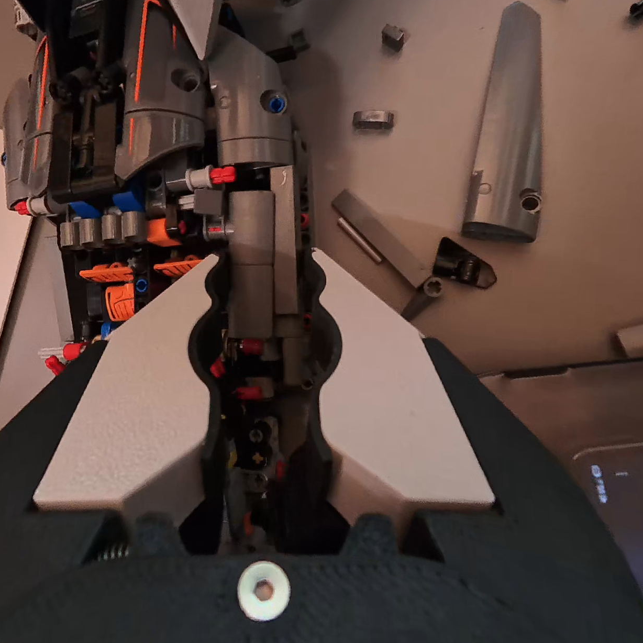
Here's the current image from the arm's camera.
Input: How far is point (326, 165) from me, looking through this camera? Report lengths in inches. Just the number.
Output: 6.8
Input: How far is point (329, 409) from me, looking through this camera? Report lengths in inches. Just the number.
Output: 3.1
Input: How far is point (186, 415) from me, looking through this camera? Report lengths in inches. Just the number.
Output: 2.9
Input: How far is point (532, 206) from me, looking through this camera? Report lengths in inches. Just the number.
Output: 6.2
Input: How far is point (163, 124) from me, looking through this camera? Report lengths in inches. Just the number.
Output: 4.7
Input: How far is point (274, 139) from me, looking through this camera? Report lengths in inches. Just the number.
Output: 5.2
